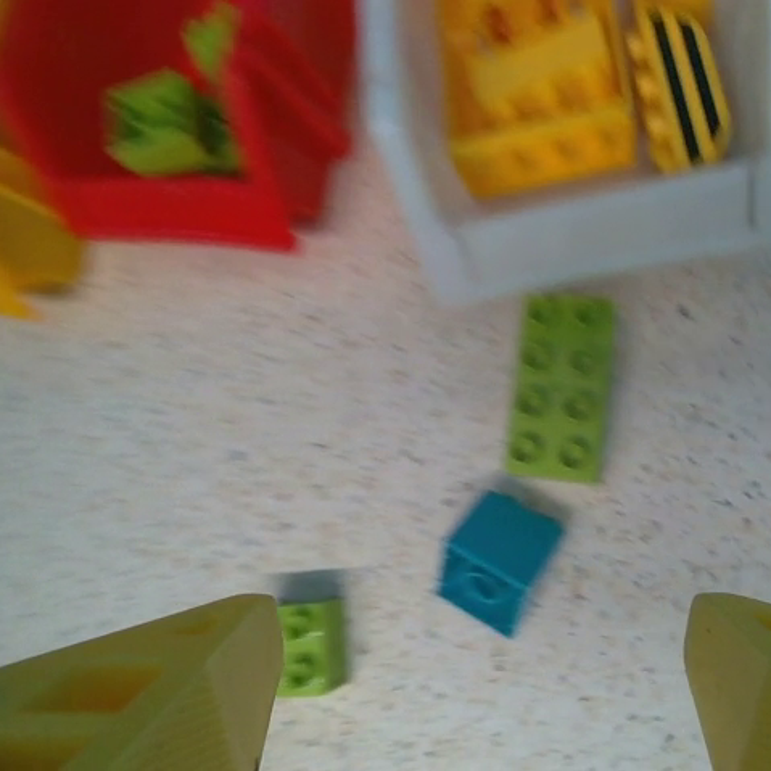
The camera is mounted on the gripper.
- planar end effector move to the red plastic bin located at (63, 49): left by 17.2 centimeters, up by 8.6 centimeters
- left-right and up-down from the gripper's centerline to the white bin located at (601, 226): right by 3.9 centimeters, up by 3.2 centimeters
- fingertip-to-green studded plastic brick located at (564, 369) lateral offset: right by 2.9 centimeters
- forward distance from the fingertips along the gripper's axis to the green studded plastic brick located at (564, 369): 12.9 centimeters
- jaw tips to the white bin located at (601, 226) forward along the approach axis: 13.3 centimeters
